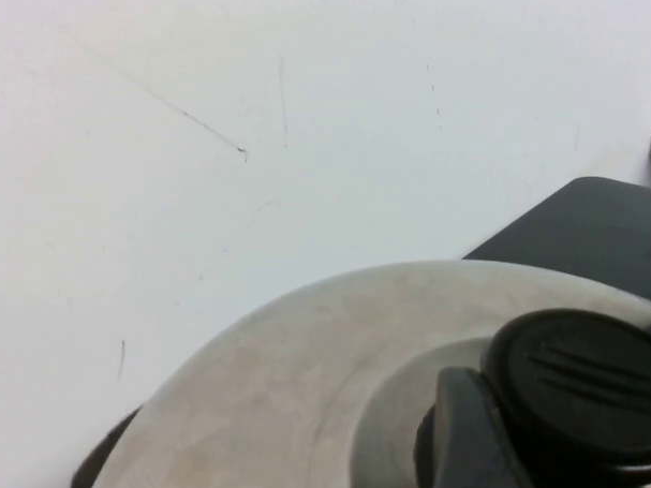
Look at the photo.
### Of point column 297, row 240 and point column 104, row 46, which is a longer way from the camera?
point column 297, row 240

### What depth would a depth sensor at the camera report for point column 123, row 282?
14.0 inches

### Looking at this photo, what's the depth of point column 152, row 55?
12.8 inches

